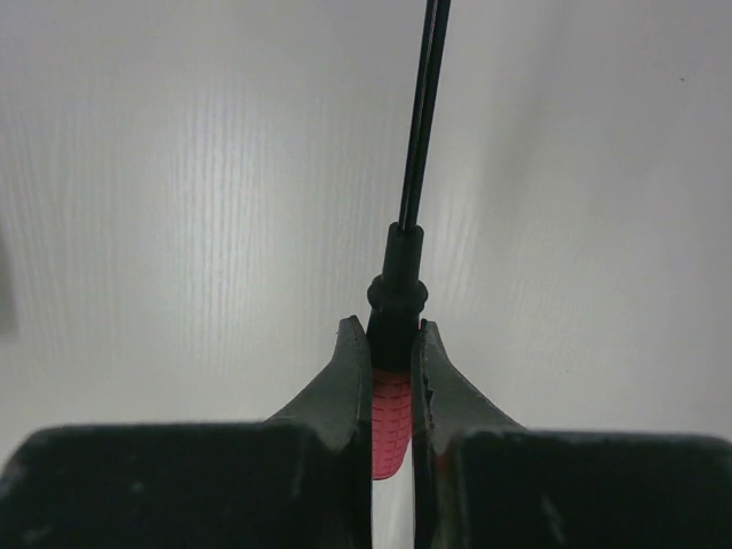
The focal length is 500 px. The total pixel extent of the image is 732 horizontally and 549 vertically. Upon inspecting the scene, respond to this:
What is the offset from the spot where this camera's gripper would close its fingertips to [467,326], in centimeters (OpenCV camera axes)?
(5.2, 1.4, 14.5)

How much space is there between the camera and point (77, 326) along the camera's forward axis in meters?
0.31

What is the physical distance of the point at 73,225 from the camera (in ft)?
0.94

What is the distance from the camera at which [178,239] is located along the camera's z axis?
0.29m

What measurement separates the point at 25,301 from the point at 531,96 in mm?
310

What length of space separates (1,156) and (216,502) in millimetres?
315

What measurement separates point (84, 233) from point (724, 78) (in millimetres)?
349

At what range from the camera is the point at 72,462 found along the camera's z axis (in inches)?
1.39

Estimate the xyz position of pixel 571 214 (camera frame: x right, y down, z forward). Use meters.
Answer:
(0.113, -0.033, 0.264)

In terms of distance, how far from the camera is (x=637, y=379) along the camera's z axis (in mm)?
301

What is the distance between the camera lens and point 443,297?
28.8 centimetres

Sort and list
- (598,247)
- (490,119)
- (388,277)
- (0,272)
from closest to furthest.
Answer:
(388,277)
(490,119)
(598,247)
(0,272)

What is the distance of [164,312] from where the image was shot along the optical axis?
0.30 m

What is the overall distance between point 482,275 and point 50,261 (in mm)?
248

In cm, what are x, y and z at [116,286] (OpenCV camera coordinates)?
(-14.5, 0.7, 29.9)

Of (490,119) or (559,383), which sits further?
(559,383)

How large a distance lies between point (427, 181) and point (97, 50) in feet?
0.58

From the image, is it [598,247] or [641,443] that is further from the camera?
[598,247]

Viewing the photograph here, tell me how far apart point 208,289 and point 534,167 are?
0.646ft

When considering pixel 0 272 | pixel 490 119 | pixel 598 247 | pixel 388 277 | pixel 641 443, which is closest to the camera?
pixel 641 443

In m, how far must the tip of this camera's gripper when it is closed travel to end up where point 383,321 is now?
0.02

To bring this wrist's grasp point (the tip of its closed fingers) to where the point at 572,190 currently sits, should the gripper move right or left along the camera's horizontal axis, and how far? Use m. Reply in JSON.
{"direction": "right", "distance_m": 0.103}

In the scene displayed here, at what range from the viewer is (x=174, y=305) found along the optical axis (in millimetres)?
302

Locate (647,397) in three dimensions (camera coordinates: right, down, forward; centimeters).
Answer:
(18.2, 7.9, 30.5)

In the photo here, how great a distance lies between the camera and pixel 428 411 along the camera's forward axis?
0.268 feet

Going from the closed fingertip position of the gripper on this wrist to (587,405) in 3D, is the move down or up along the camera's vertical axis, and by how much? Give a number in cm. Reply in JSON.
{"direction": "down", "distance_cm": 6.8}
